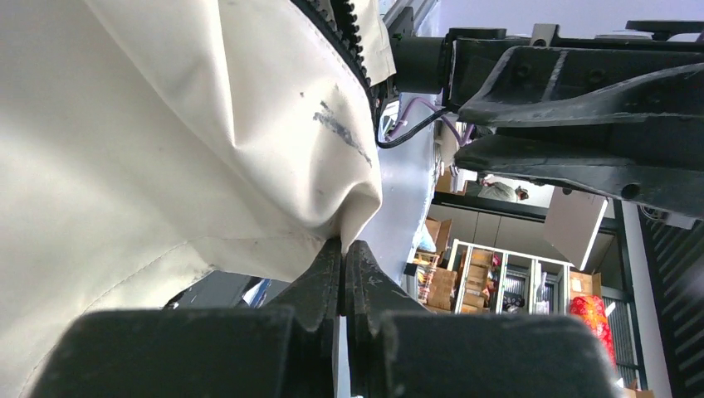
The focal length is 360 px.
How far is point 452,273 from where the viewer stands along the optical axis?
3904mm

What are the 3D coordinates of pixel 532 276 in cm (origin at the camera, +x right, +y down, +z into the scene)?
(201.0, 82.9, 398.8)

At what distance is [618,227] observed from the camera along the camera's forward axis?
4.137 m

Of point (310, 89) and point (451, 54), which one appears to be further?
point (451, 54)

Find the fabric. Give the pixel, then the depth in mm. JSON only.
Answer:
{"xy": [166, 149], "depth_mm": 129}

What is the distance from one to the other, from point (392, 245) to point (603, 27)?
1.681 ft

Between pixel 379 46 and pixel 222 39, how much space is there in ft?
0.930

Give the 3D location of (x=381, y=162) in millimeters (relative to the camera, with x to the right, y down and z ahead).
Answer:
(36, -54, 470)

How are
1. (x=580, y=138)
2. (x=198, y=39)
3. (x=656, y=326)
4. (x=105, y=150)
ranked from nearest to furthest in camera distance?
(x=198, y=39), (x=105, y=150), (x=580, y=138), (x=656, y=326)

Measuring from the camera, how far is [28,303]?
0.363 ft

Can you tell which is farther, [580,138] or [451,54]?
[451,54]

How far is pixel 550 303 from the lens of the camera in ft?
12.675

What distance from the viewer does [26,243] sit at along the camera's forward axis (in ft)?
0.349

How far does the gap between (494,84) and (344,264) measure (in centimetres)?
10.4

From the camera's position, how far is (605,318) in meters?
3.484

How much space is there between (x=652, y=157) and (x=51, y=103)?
220 mm

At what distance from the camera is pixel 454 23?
67.7 centimetres

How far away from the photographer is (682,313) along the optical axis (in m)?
3.209
